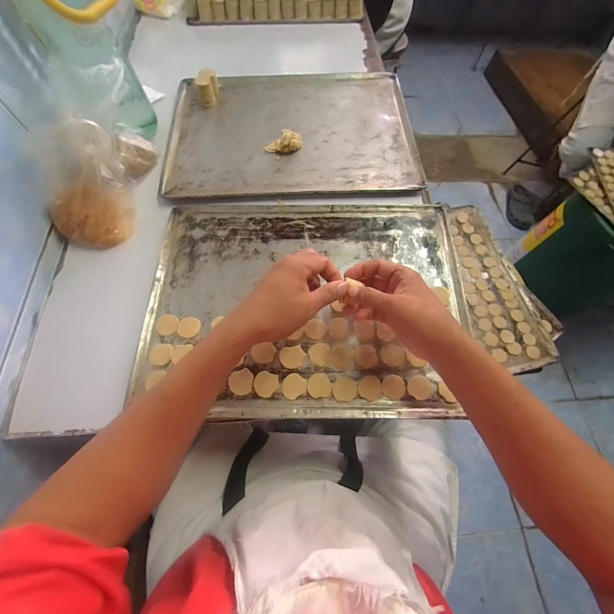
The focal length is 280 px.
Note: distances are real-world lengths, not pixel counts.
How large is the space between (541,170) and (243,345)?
2274 millimetres

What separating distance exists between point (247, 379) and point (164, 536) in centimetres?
27.2

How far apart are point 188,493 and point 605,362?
1701 mm

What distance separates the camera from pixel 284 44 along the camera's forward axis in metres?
0.831

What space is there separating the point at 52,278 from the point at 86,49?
0.344 meters

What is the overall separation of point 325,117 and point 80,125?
1.376ft

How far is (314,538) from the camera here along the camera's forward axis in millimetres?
279

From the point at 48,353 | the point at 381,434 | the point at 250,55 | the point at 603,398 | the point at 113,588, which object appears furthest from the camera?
the point at 603,398

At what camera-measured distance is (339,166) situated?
514 millimetres

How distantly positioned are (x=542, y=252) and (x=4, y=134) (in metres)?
1.812

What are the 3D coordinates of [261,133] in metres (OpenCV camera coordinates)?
(-0.088, -0.336, 0.541)

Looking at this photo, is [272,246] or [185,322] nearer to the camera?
[185,322]

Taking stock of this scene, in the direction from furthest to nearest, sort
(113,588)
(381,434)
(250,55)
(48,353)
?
(250,55), (381,434), (48,353), (113,588)

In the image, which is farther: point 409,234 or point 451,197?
point 451,197

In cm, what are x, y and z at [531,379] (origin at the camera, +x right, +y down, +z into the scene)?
(98.1, 31.6, 122.5)

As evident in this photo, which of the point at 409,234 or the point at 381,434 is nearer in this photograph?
the point at 409,234

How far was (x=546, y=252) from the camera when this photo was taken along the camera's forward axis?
4.356ft

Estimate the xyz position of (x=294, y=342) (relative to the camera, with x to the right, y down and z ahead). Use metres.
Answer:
(-0.018, 0.050, 0.387)

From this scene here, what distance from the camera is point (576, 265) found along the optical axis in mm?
1225

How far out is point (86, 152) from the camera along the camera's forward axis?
0.411 m

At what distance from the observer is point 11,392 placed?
14.25 inches

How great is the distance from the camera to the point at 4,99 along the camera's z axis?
0.375m

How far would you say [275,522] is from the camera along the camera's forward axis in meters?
0.301
